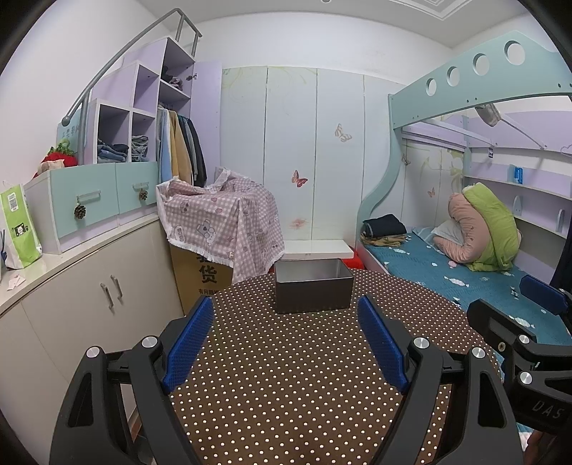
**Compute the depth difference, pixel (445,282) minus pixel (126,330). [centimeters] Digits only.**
30.9

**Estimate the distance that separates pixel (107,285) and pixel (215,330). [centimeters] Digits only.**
61.2

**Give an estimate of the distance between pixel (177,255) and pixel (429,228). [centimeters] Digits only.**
203.8

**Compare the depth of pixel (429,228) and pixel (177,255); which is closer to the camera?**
pixel (177,255)

